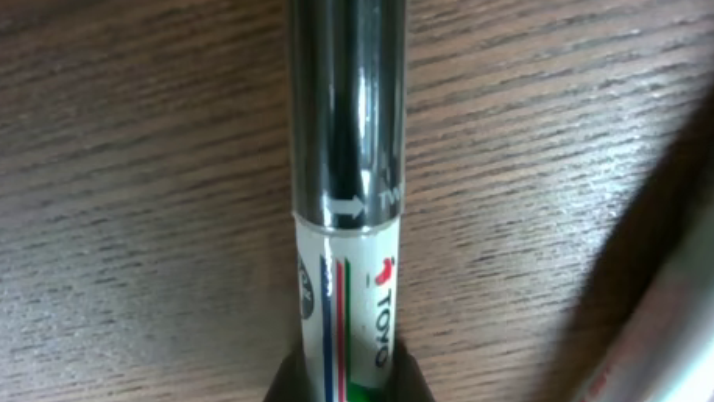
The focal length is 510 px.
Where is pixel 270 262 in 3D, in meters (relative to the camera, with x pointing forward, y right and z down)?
(0.088, -0.015, 0.011)

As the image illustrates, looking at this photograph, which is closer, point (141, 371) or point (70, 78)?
point (70, 78)

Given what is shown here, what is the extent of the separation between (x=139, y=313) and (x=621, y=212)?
87 millimetres

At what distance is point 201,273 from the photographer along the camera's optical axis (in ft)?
0.292

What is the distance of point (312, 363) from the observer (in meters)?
0.081

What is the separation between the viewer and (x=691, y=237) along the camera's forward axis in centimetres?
8.5

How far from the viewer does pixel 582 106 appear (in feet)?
0.247

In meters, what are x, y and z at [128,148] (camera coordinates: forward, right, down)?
(0.078, -0.036, -0.008)

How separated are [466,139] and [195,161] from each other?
1.67 inches

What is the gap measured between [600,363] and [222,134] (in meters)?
0.083

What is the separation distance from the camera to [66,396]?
10.3cm

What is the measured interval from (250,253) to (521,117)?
0.162 feet

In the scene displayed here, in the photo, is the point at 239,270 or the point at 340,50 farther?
the point at 239,270

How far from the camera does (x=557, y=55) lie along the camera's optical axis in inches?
2.83

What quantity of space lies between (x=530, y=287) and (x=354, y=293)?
0.036 m

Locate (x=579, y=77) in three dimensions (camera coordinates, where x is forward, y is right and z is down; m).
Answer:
(0.073, 0.032, -0.018)

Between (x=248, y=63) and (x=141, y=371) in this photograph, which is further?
(x=141, y=371)

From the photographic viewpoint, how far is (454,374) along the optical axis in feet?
0.330

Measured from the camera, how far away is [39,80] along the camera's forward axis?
73 mm

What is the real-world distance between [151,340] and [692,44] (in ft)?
0.337

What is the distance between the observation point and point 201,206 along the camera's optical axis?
8.3 centimetres
